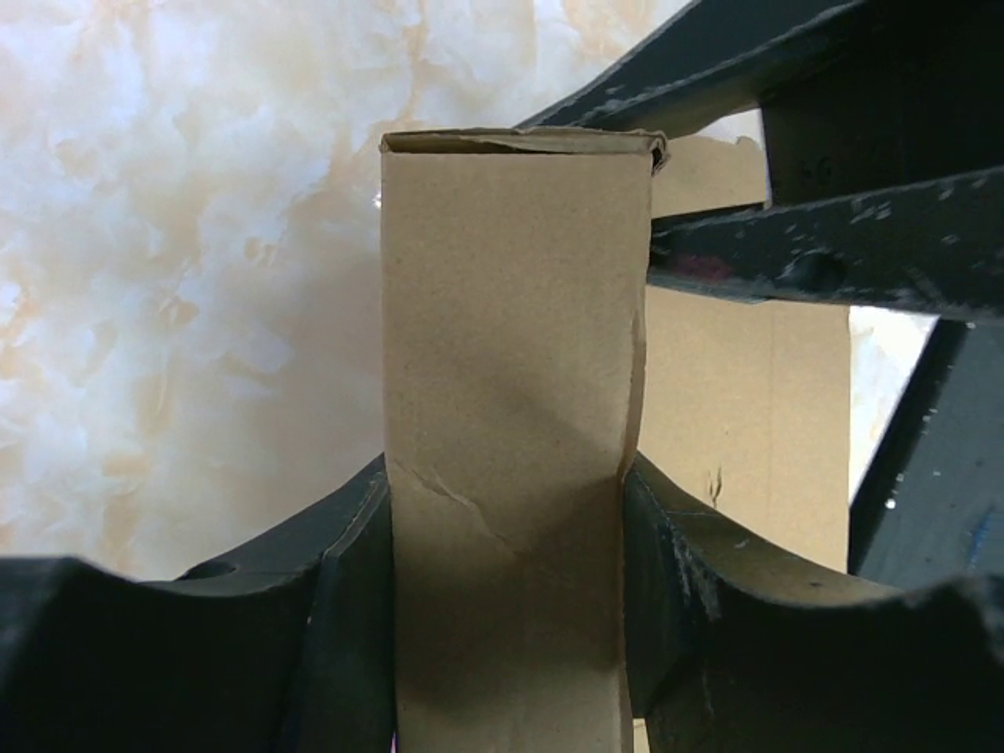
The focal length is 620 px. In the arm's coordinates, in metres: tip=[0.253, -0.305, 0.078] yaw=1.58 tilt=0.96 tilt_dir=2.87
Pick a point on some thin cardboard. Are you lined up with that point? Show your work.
Thin cardboard: pixel (513, 242)
Spot straight below the gripper: (513, 456)
Gap right in the image ≈ -0.014 m
Gap up in the image ≈ 0.042 m
Image right, in the arm's axes = (cos(yaw), sin(yaw)) = (cos(1.58), sin(1.58)) = (-0.009, 1.000)
Image up, in the arm's axes = (-sin(yaw), cos(yaw)) = (-1.000, -0.009)
Move = gap right · image right + gap up · image up = -0.014 · (-0.009, 1.000) + 0.042 · (-1.000, -0.009) = (-0.042, -0.014) m
Goal = tip + move = (0.253, -0.305) + (-0.042, -0.014) = (0.211, -0.319) m
Length of the move = √((-0.042)² + (-0.014)²) = 0.044 m
Lined up (within 0.02 m)? 0.044 ≥ 0.02, so no
